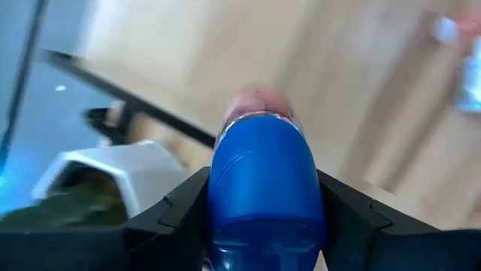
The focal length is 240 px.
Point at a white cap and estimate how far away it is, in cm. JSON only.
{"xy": [445, 31], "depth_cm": 29.9}
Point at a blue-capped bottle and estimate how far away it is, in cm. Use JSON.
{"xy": [266, 208], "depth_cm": 6.9}
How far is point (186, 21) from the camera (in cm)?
36.8
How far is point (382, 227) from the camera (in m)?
0.06
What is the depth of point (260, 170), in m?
0.08
